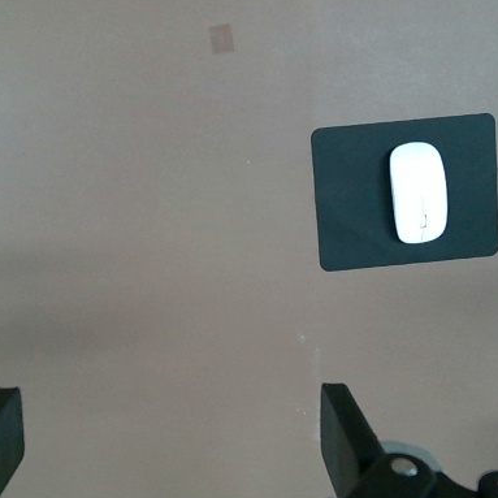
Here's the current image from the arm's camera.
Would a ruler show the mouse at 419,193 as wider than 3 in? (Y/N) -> N
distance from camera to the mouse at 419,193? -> approx. 54.7 cm
